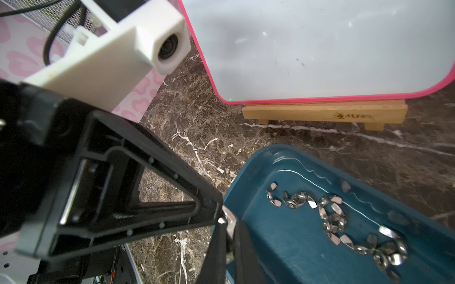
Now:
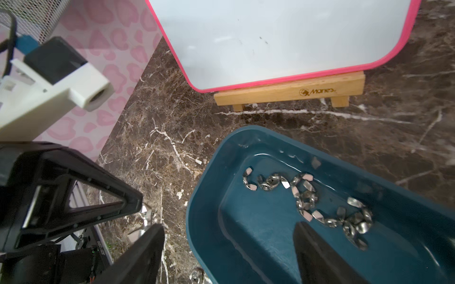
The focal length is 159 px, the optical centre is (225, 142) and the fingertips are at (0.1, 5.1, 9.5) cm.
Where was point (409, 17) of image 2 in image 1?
out of view
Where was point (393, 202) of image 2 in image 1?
[430, 238]
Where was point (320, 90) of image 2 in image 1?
[356, 116]
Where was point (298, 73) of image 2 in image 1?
[333, 95]
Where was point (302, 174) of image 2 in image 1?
[331, 196]
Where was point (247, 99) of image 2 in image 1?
[276, 116]
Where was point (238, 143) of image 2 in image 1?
[266, 158]
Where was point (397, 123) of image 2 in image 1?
[437, 153]
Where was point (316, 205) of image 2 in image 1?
[345, 229]
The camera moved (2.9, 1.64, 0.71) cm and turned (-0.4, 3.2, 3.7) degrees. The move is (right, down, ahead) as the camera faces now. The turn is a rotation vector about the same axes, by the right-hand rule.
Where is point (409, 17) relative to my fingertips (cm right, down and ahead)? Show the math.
In image 1: out of view, so can't triangulate
Depth ~ 13.5 cm
Right of the camera ~ 15.6 cm
Down from the camera ~ -9.9 cm
From the fingertips = (right, down, depth) - fingertips = (15.6, -9.9, 13.5) - (0.1, 5.1, 9.5) = (15.5, -15.0, 4.0) cm
If I closed now, would that point be between the fingertips? no
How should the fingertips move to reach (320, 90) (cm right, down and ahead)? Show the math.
In image 1: (356, 116)
Lens distortion: small
With the camera's turn undone = (356, 116) rotated by (0.4, -3.2, -3.7) degrees = (340, 108)
Parallax in x = 340 - 320 = 20 px
Pixels from centre = 340 - 225 = 115 px
Depth = (focal length * move right - pixels from centre * move ahead) / parallax = (159 * 2.9 - 115 * 0.71) / 20 = (461.1 - 81.65) / 20 = 379.45 / 20 = 19.0 cm
Right of the camera ~ 11.4 cm
Down from the camera ~ -5.7 cm
From the fingertips = (right, down, depth) - fingertips = (11.4, -5.7, 19.0) - (0.1, 5.1, 9.5) = (11.3, -10.8, 9.5) cm
If I closed now, would that point be between the fingertips? no
